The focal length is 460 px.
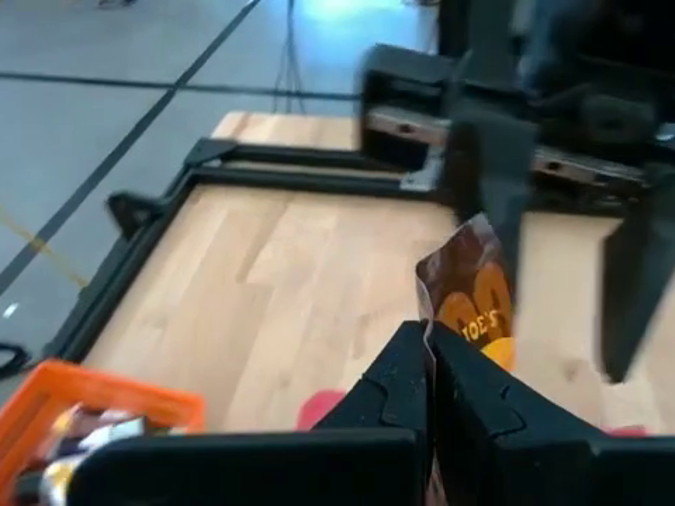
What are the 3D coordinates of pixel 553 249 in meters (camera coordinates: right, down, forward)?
(0.250, -0.004, 0.505)

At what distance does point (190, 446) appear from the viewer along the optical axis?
3.6cm

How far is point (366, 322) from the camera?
18.11 inches

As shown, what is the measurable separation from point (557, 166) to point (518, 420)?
5.54 inches

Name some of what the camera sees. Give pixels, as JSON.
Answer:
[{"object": "packet", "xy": [471, 304]}]

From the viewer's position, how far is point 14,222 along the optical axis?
1.904m

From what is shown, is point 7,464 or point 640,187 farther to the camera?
point 7,464

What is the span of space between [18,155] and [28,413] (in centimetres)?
229.2

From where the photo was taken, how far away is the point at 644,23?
0.450 ft

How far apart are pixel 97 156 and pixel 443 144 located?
234.8 centimetres

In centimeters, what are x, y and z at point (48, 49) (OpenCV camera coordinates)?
(-180.8, -128.0, 303.7)

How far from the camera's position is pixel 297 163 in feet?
2.095

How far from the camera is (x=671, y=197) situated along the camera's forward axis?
0.467ft

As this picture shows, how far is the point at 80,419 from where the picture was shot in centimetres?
38.3

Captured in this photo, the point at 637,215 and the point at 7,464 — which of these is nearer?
the point at 637,215

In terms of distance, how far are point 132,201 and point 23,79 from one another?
2.851m

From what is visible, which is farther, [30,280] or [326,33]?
[326,33]

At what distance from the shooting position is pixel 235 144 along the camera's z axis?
65.5cm
